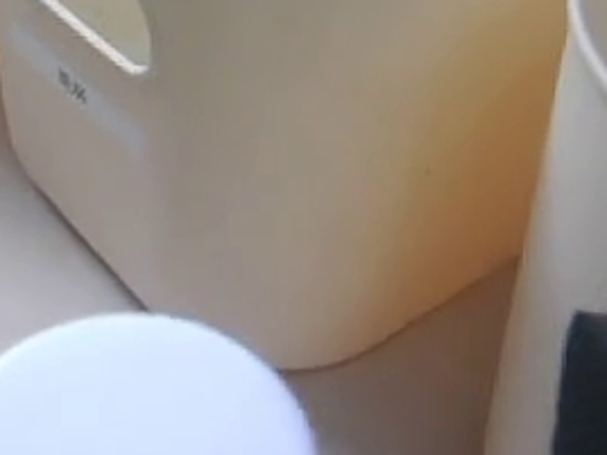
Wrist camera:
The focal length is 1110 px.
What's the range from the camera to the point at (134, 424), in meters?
0.110 meters
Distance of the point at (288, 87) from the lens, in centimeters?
23.2 centimeters
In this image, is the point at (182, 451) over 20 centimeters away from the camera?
no
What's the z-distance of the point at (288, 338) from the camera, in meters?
0.295 meters
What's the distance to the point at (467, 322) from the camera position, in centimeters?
32.7 centimeters
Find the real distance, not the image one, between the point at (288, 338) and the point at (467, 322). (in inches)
2.3 inches
